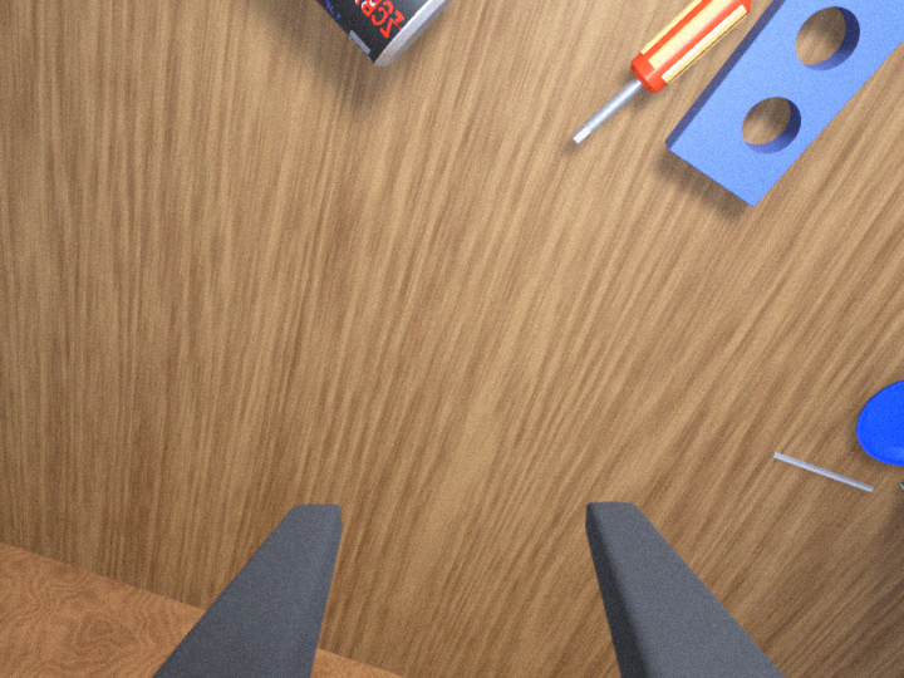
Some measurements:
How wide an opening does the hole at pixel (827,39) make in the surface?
3.1 centimetres
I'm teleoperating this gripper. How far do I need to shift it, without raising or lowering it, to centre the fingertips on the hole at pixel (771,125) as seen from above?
12.8 centimetres
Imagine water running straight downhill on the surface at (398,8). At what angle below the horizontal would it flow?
6 deg
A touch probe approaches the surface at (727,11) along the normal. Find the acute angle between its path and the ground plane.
83 deg
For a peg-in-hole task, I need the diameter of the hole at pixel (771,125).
3.1 centimetres
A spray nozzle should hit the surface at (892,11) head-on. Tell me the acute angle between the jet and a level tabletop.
90 deg
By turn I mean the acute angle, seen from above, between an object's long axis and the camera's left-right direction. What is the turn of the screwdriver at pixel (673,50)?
46 deg
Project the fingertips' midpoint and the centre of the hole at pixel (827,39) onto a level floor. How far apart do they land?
14.7 centimetres
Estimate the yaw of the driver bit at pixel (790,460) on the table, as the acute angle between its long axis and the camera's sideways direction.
18 deg
